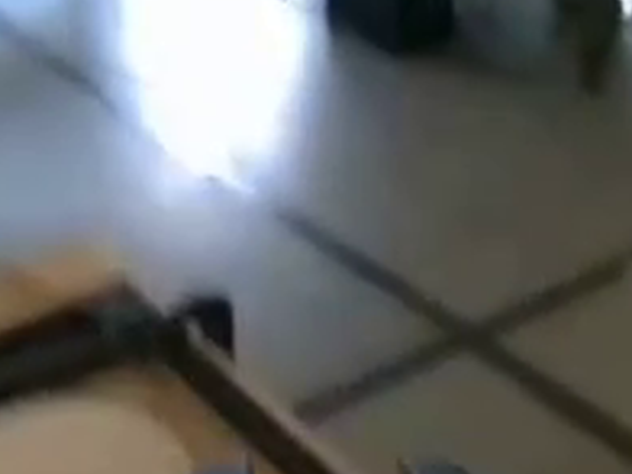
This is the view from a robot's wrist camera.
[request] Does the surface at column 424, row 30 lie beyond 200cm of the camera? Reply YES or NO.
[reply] YES.
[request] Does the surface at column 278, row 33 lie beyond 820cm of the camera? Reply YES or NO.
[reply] NO.
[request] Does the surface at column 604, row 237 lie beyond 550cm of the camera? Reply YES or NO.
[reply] NO.
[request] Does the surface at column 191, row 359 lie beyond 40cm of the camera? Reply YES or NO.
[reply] YES.
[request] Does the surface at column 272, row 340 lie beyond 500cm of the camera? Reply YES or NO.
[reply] NO.
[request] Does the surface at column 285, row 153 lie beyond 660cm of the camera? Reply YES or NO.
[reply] NO.
